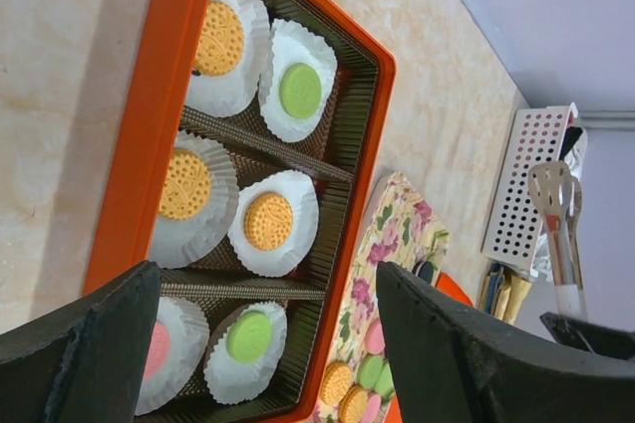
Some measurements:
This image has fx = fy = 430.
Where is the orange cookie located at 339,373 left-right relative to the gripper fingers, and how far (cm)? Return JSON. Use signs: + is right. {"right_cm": 8.1}
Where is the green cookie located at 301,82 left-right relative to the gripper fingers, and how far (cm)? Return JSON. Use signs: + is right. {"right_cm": 2.9}
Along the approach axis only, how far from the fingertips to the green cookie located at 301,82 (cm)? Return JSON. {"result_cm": 23.3}
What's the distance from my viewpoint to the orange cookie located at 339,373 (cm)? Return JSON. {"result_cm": 47.5}
